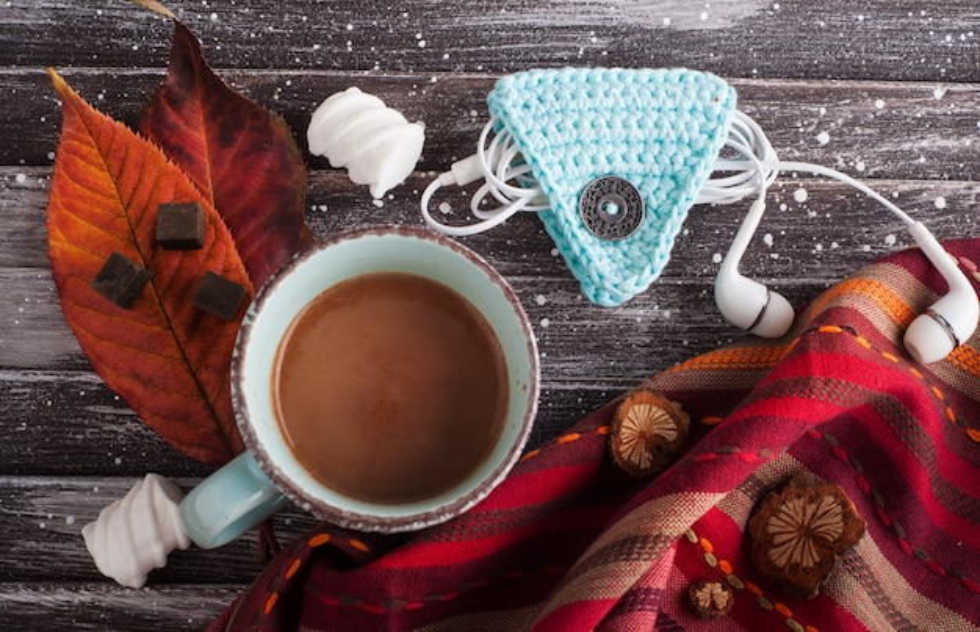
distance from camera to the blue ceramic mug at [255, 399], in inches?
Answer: The blue ceramic mug at [255, 399] sits about 13.9 in away.
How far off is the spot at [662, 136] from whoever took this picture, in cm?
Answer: It's about 42.8 cm away.
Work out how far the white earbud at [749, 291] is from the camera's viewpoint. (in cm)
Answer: Roughly 42.2 cm.
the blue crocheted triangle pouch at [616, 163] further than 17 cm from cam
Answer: yes
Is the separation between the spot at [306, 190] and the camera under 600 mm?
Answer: yes
